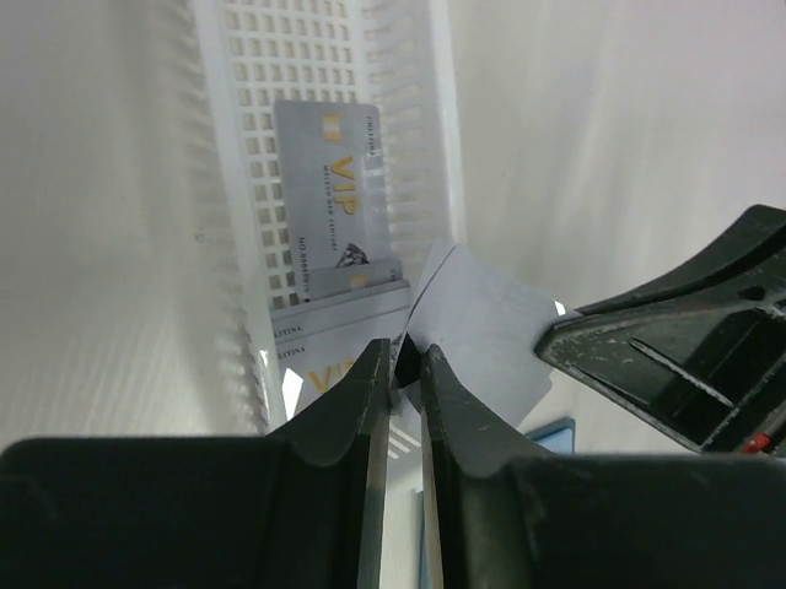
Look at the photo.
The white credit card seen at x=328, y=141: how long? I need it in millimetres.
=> roughly 72 millimeters
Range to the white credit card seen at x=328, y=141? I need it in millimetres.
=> roughly 213 millimeters
